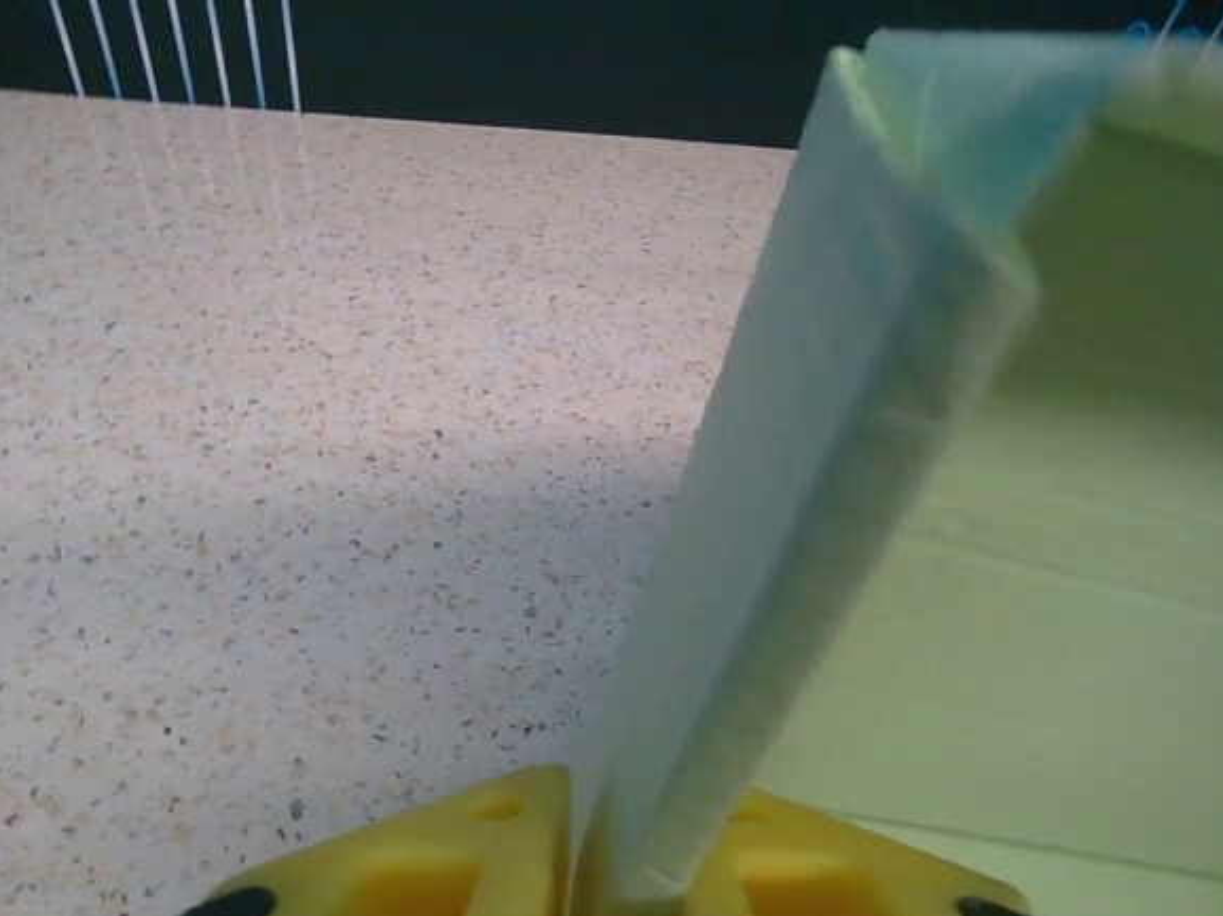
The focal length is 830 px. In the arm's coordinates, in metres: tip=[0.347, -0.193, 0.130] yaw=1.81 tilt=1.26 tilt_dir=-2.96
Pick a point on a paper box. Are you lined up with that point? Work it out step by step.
Paper box: at (817, 466)
Spot straight below the gripper: (614, 809)
Gap right in the picture ~ 0.002 m
Gap up in the picture ~ -0.006 m (measured parallel to the ground, though from here the point appears above the landing spot)
Picture right, in the arm's axes = (cos(yaw), sin(yaw)) = (cos(1.81), sin(1.81)) = (-0.237, 0.972)
Picture up, in the arm's axes = (-sin(yaw), cos(yaw)) = (-0.972, -0.237)
Move = gap right * picture right + gap up * picture up = 0.002 * (-0.237, 0.972) + (-0.006) * (-0.972, -0.237) = (0.005, 0.003) m
Target = tip + move = (0.347, -0.193) + (0.005, 0.003) = (0.352, -0.190) m
Distance to move = sqrt(0.005**2 + 0.003**2) = 0.006 m
Lined up (within 0.02 m)? 0.006 < 0.02, so yes
